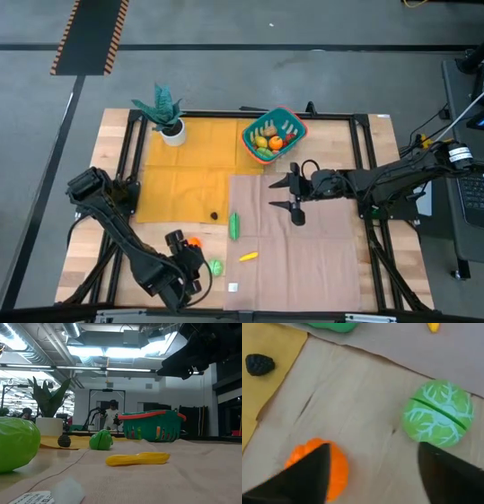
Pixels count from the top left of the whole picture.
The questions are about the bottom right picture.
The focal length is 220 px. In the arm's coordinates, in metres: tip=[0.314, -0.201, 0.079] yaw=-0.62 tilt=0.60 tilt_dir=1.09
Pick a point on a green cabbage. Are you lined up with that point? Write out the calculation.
Green cabbage: at (439, 414)
Where the gripper would land if it went straight down: (371, 459)
Offset right in the image: about 0.048 m
Offset up in the image: about 0.028 m
Image right, in the arm's axes = (cos(yaw), sin(yaw)) = (cos(-0.62), sin(-0.62)) = (0.814, -0.581)
Image up, in the arm's axes = (-sin(yaw), cos(yaw)) = (0.581, 0.814)
Move = offset right * image right + offset up * image up = 0.048 * (0.814, -0.581) + 0.028 * (0.581, 0.814) = (0.055, -0.005) m
Target = tip + move = (0.314, -0.201) + (0.055, -0.005) = (0.369, -0.206) m
Distance to move = sqrt(0.055^2 + (-0.005)^2) = 0.055 m
Lined up (within 0.02 m)? 0.055 >= 0.02, so no
